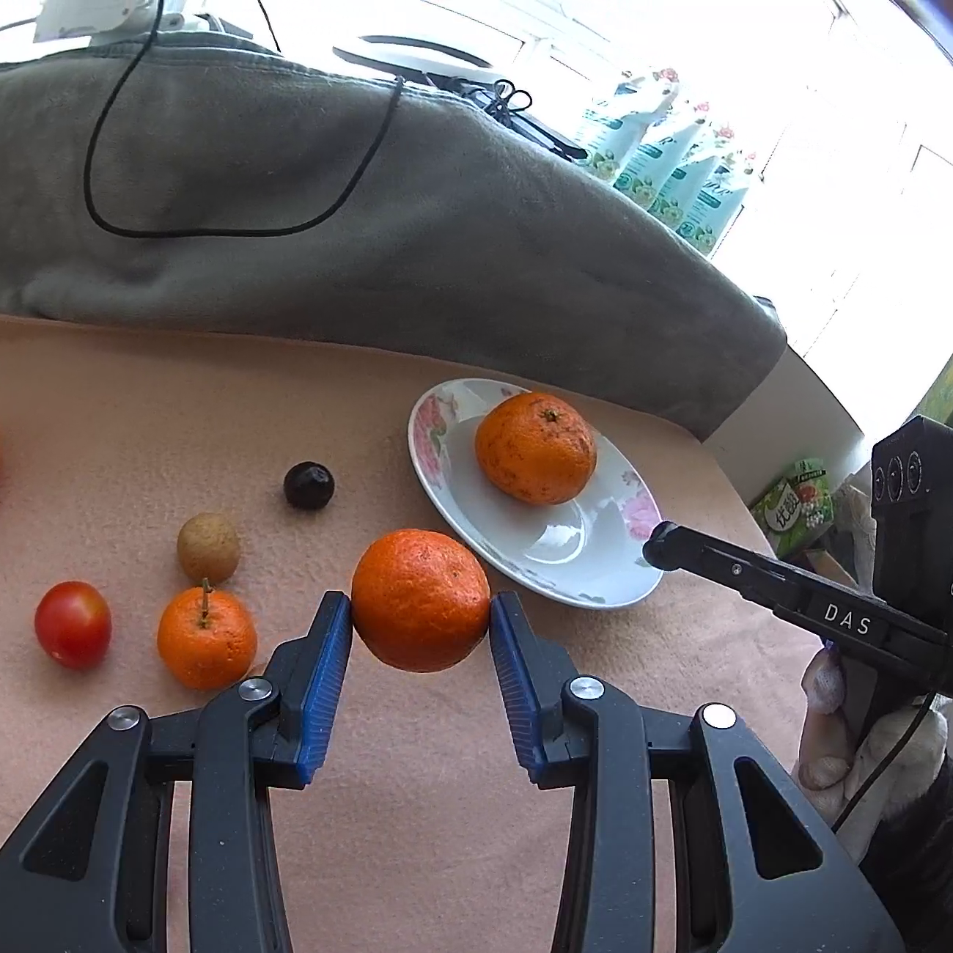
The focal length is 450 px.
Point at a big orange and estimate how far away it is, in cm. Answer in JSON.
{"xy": [419, 587], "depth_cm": 10.9}
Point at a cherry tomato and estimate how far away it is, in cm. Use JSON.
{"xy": [72, 616], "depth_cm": 11.7}
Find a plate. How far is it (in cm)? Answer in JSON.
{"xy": [578, 550], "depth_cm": 26.1}
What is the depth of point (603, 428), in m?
0.38
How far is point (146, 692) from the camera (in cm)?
13.1
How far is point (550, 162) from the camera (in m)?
0.23
